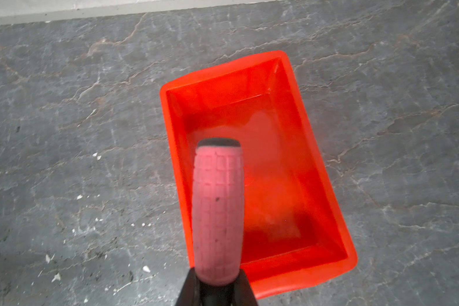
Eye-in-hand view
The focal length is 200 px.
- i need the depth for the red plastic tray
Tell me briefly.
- About 215 millimetres.
